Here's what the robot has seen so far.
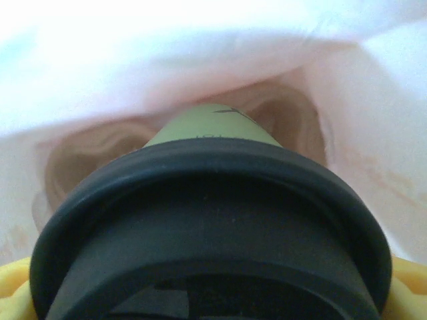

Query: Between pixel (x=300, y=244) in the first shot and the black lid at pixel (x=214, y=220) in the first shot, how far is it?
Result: distance from the black lid at pixel (x=214, y=220) in the first shot to pixel (x=300, y=244) in the first shot is roughly 0.017 meters
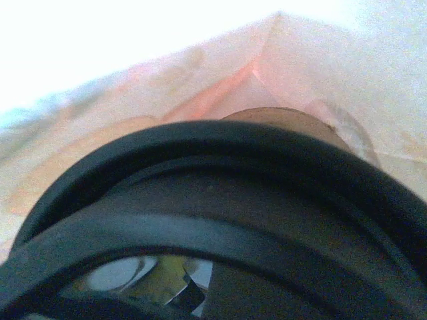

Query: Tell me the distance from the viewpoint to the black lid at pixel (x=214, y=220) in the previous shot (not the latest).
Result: Seen from the camera, the black lid at pixel (x=214, y=220) in the previous shot (not the latest) lies at a depth of 0.048 meters.
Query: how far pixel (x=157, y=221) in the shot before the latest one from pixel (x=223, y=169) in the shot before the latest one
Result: Taking depth into account, pixel (x=157, y=221) in the shot before the latest one and pixel (x=223, y=169) in the shot before the latest one are 0.017 meters apart.
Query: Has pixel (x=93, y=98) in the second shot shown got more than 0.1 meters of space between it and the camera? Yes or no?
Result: yes
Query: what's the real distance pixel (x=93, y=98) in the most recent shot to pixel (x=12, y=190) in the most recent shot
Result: Going straight from pixel (x=93, y=98) in the most recent shot to pixel (x=12, y=190) in the most recent shot covers 0.079 meters.
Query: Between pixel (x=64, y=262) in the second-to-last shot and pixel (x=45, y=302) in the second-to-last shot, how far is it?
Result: A string stretched from pixel (x=45, y=302) in the second-to-last shot to pixel (x=64, y=262) in the second-to-last shot would measure 0.013 meters.
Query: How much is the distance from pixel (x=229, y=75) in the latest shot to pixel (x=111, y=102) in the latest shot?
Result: The vector from pixel (x=229, y=75) in the latest shot to pixel (x=111, y=102) in the latest shot has a length of 0.072 meters.
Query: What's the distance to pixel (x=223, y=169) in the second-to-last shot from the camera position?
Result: The camera is separated from pixel (x=223, y=169) in the second-to-last shot by 0.054 meters.
